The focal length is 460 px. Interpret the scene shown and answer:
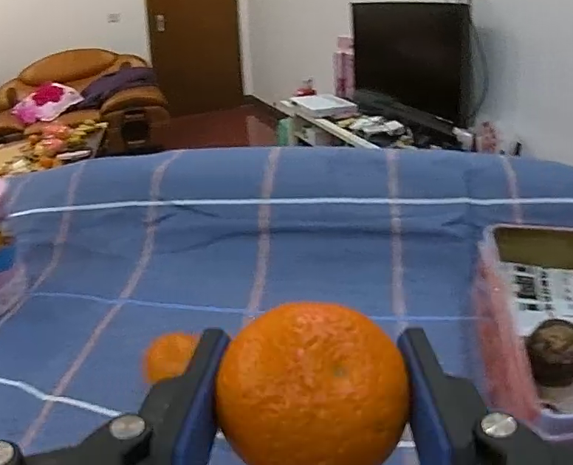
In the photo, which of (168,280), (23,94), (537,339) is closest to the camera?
(537,339)

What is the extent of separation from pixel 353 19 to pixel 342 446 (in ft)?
7.054

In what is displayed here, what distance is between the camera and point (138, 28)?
3733mm

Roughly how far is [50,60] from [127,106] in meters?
1.078

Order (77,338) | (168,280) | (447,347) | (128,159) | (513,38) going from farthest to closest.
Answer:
(513,38)
(128,159)
(168,280)
(77,338)
(447,347)

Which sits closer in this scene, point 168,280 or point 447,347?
point 447,347

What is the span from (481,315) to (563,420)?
0.109m

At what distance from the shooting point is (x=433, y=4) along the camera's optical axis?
1420 mm

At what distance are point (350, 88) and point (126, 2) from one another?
8.709ft

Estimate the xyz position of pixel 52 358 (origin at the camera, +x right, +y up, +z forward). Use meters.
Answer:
(-0.141, -0.075, 0.238)

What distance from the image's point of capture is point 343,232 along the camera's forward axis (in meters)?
0.307

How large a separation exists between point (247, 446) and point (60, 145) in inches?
79.52

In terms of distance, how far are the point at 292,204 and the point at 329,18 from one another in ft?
8.391

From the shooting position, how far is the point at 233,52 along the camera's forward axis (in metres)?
4.171

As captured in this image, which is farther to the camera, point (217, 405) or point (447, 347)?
point (447, 347)

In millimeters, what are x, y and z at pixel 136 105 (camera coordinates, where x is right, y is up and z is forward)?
(-1077, 898, 3026)

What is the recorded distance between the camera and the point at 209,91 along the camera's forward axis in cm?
424.3

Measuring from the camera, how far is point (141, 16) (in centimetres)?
369.8

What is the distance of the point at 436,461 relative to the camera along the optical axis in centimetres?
7.3

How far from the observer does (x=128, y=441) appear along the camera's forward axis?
0.236ft

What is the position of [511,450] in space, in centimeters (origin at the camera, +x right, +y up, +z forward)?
(3.9, -3.8, 6.5)

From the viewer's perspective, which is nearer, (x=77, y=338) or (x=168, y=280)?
(x=77, y=338)

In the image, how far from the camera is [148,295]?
29.4 cm
